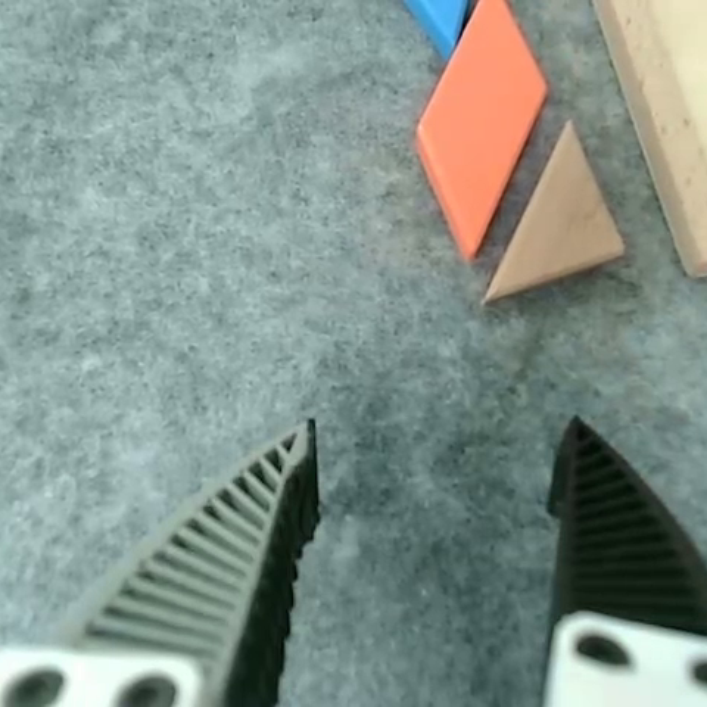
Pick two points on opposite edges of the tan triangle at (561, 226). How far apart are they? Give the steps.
Real span ≈ 2.2 cm
Endpoints: (527, 210), (621, 255)
Span in pixels = √((621 − 527)² + (255 − 210)²) = 104 px
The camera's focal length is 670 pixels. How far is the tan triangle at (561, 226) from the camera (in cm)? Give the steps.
Depth = focal length × real span / span in pixels = 670 × 2.2 / 104 = 14.2 cm
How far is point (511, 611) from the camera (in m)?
0.130
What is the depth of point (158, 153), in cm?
15.2
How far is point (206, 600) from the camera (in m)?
0.083
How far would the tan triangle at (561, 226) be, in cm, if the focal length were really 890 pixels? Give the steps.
Depth = focal length × real span / span in pixels = 890 × 2.2 / 104 = 18.8 cm
